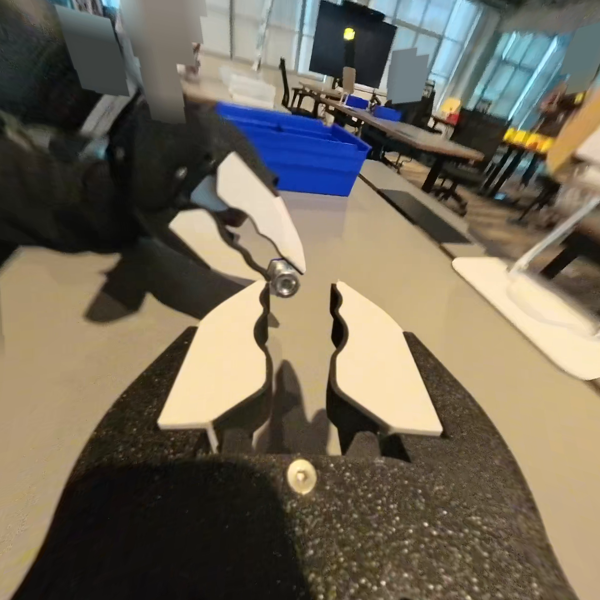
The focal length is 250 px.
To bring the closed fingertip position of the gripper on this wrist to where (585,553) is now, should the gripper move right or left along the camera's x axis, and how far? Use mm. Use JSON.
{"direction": "right", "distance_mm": 189}

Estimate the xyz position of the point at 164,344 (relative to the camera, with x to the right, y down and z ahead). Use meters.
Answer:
(-0.115, 0.038, 0.214)

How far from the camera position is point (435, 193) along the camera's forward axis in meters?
3.368

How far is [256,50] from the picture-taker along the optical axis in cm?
181.0

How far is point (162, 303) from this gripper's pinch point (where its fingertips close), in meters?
0.168

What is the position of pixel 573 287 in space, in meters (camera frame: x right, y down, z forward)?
(2.501, -0.113, 2.298)

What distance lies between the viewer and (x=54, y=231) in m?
0.248

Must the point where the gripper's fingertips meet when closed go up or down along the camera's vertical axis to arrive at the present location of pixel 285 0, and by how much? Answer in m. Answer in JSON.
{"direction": "up", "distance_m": 5.807}

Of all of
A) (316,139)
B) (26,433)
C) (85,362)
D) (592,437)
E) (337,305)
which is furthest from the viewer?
(316,139)

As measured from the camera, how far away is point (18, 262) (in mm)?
247

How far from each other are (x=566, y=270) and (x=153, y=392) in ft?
12.146

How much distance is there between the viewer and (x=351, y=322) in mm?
94

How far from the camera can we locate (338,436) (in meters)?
0.187

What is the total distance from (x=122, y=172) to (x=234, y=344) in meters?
0.162

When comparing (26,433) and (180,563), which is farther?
(26,433)

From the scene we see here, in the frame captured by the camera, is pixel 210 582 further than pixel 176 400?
No

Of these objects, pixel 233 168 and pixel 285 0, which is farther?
pixel 285 0

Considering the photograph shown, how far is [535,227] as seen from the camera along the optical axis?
134.16 inches

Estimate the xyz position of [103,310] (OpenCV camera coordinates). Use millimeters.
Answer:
(-177, 9, 227)

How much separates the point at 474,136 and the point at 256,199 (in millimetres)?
3966

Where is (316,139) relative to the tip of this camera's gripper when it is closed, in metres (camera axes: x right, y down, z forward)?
(0.029, -0.277, 0.308)

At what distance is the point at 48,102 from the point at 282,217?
116mm

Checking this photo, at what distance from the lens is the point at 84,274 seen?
25.3 centimetres

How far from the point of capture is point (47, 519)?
0.128 meters

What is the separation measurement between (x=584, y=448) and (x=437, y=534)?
30.6cm

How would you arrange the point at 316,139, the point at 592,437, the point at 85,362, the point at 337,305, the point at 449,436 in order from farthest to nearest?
the point at 316,139 > the point at 592,437 > the point at 85,362 > the point at 337,305 > the point at 449,436

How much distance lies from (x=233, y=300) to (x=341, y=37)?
21.524ft
